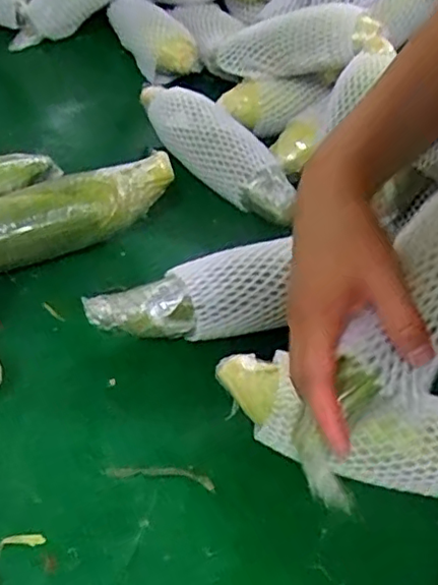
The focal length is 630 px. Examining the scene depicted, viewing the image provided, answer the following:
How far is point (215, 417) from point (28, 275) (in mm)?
231

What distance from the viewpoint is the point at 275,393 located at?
0.453 m

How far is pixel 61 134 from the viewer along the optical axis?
115.0cm

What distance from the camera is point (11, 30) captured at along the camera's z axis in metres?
0.930

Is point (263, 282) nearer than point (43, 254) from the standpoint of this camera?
Yes

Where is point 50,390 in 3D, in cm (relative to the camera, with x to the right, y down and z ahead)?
(-13.8, 8.0, 50.7)

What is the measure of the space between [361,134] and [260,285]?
0.192 m

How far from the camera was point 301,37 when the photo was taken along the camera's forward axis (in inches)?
28.77

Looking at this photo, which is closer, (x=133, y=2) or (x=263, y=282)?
(x=263, y=282)

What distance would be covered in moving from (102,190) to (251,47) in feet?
0.992

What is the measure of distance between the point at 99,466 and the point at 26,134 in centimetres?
80.5

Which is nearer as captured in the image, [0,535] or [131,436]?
[0,535]

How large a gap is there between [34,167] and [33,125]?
0.491m

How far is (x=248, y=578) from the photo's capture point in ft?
1.393

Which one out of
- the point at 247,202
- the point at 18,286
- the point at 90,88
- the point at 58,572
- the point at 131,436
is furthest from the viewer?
the point at 90,88

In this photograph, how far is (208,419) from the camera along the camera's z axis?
0.498 metres

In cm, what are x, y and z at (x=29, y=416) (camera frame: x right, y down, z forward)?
(-14.9, 9.8, 48.7)

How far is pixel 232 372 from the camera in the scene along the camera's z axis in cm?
47.7

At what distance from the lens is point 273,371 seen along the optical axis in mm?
470

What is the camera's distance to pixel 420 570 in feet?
1.463

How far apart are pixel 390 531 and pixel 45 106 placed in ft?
2.913

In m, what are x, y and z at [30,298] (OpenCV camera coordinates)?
(-0.175, 0.006, 0.575)

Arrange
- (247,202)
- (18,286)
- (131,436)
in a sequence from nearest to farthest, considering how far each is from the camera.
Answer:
(131,436) → (18,286) → (247,202)
